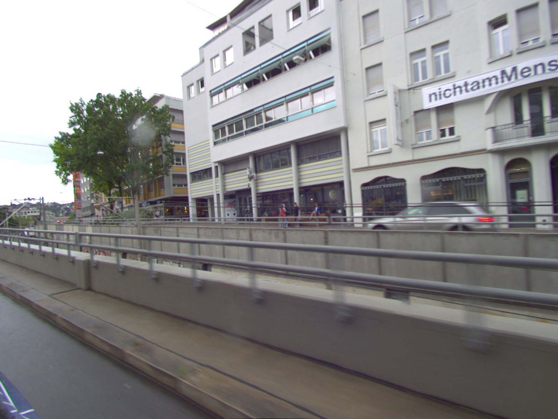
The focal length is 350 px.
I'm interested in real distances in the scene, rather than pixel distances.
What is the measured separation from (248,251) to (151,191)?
161 feet

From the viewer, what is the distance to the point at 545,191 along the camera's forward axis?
1710 cm

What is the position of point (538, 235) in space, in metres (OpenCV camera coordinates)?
(6.34, 0.61, 8.60)

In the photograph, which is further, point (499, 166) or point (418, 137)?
point (418, 137)

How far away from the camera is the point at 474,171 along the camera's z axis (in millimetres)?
19695

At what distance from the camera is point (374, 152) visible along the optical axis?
22.9 metres

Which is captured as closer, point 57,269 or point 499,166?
point 57,269

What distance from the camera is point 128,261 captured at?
23.6 m

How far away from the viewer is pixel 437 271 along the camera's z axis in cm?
1010

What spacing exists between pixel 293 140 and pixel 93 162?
103ft

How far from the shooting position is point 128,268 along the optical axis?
2359 centimetres

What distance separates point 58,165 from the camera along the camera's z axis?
55.3 meters

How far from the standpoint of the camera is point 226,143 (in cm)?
3234

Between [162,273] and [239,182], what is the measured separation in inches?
562

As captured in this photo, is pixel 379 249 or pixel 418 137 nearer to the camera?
pixel 379 249

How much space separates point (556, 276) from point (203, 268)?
557 inches

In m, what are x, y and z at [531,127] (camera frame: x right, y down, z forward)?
(12.83, -4.05, 17.86)

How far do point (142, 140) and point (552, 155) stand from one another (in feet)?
140

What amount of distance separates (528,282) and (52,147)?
2502 inches

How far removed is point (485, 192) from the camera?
18870mm

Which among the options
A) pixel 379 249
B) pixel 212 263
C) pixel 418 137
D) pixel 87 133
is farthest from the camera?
pixel 87 133

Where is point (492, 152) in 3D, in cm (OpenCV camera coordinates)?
(1121, -289, 1839)

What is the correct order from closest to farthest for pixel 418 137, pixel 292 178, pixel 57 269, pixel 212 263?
1. pixel 57 269
2. pixel 212 263
3. pixel 418 137
4. pixel 292 178
